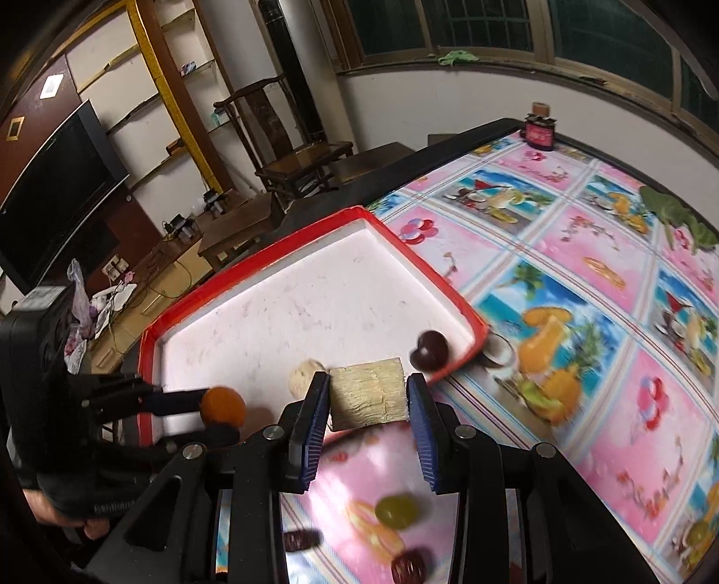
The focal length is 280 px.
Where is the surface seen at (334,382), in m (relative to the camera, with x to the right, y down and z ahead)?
(-0.014, 0.032, 0.117)

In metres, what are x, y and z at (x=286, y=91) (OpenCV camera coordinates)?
(-0.491, -1.317, 1.241)

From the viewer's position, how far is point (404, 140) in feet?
5.076

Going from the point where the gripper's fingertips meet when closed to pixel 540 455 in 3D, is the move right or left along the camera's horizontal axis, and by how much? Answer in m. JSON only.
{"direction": "right", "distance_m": 0.050}

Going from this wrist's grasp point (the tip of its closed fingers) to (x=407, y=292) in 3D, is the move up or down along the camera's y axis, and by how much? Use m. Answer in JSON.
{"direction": "up", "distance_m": 0.051}

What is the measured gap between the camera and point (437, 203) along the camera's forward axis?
0.316 metres

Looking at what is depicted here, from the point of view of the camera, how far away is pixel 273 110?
121.0 cm

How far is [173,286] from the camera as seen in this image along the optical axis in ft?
4.536

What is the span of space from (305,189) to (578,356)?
1.402 m

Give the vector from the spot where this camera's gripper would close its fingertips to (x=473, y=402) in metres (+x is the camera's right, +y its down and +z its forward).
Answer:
(0.073, 0.028, 0.045)

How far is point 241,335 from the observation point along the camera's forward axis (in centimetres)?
24.9

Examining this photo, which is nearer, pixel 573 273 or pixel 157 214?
pixel 573 273

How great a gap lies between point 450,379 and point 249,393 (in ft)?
0.526

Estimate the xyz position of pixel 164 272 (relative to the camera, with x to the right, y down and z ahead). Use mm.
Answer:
(-1205, -215, 1314)

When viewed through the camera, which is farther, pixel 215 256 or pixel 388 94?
pixel 388 94

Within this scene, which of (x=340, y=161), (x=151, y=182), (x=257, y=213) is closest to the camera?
(x=257, y=213)

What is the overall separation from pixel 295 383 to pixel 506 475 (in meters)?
0.146

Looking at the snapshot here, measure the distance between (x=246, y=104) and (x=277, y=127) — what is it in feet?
0.819

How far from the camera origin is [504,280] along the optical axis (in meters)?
0.227

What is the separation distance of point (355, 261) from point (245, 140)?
1489 mm

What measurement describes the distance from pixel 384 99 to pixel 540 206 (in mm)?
1641

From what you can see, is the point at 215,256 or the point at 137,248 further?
the point at 137,248

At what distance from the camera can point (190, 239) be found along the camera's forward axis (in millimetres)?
1403

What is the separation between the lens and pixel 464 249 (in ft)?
0.854

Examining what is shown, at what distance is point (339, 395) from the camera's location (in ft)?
0.375

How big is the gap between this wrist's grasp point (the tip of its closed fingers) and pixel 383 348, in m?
0.082

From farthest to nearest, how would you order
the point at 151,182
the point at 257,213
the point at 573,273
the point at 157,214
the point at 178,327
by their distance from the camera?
the point at 157,214, the point at 151,182, the point at 257,213, the point at 178,327, the point at 573,273
